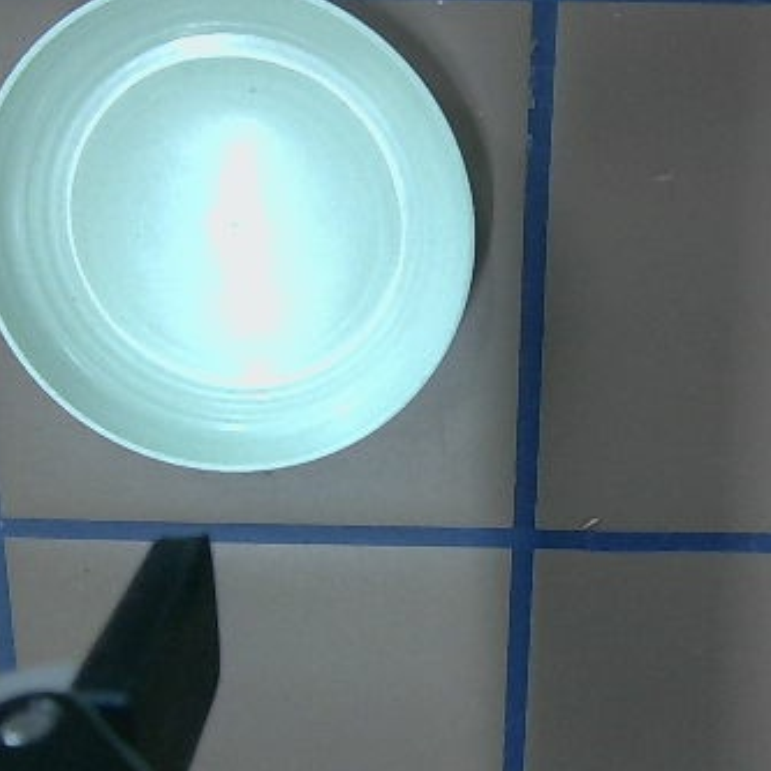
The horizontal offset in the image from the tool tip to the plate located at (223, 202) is four inches to the left.
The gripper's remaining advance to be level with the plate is eleven inches.
